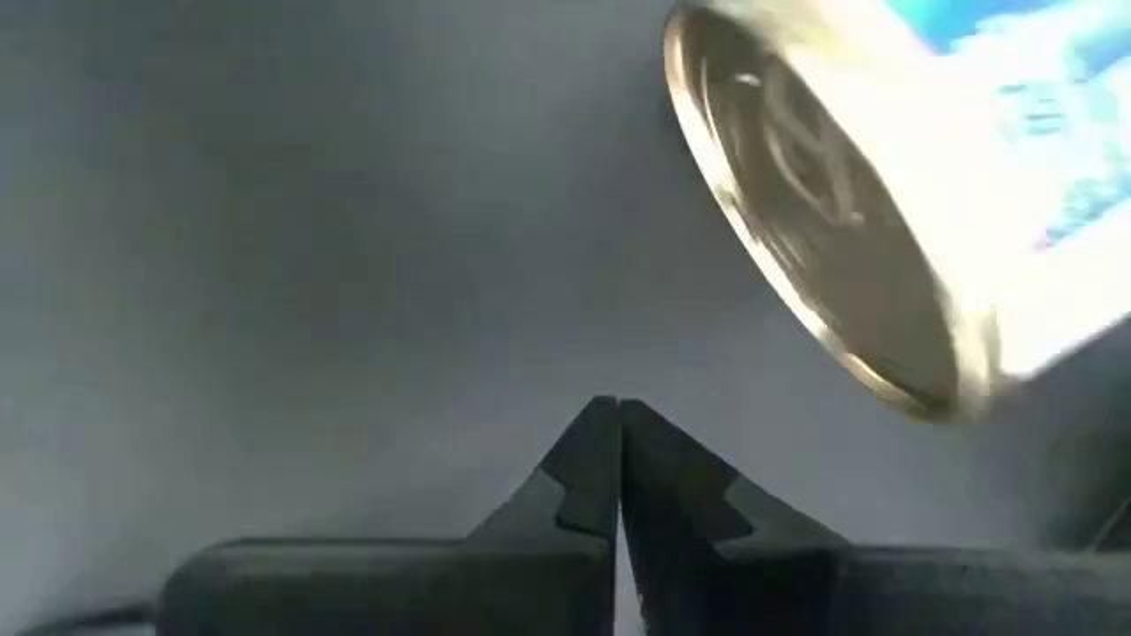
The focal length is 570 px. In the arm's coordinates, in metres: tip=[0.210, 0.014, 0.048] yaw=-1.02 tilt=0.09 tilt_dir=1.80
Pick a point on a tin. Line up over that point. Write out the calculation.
Tin: at (905, 126)
Going straight down, the gripper lands at: (623, 325)
Gap right in the picture: about 0.031 m
Gap up in the picture: about 0.053 m
Picture right, in the arm's axes = (cos(yaw), sin(yaw)) = (cos(-1.02), sin(-1.02)) = (0.523, -0.852)
Picture up, in the arm's axes = (-sin(yaw), cos(yaw)) = (0.852, 0.523)
Move = gap right * picture right + gap up * picture up = 0.031 * (0.523, -0.852) + 0.053 * (0.852, 0.523) = (0.061, 0.001) m
Goal = tip + move = (0.210, 0.014) + (0.061, 0.001) = (0.271, 0.015) m
Distance to move = sqrt(0.061^2 + 0.001^2) = 0.061 m
Lined up before moving (within 0.02 m)? 0.061 >= 0.02, so no
